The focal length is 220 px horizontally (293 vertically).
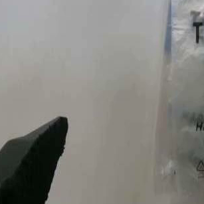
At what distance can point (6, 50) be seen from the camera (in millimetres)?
494

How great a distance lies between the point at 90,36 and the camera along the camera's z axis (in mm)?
461

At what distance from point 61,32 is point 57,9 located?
0.03 meters

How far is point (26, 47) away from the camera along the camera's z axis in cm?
48.6

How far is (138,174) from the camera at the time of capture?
1.671 ft

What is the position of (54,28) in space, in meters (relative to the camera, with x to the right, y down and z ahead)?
(-0.093, -0.111, 0.469)

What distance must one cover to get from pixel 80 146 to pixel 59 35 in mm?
189

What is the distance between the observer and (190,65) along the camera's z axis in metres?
0.42

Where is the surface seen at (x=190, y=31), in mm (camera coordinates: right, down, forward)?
(171, -103, 407)

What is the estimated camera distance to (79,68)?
18.84 inches

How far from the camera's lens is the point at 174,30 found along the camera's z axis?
1.366 feet

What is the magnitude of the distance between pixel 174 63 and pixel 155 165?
186 mm

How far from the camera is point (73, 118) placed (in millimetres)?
504

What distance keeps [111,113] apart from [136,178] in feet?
0.45

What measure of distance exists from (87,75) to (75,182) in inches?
8.01

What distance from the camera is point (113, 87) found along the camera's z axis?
47.5 cm

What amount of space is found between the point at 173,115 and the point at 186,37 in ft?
0.39

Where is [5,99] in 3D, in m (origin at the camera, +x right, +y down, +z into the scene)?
(-0.211, -0.003, 0.519)
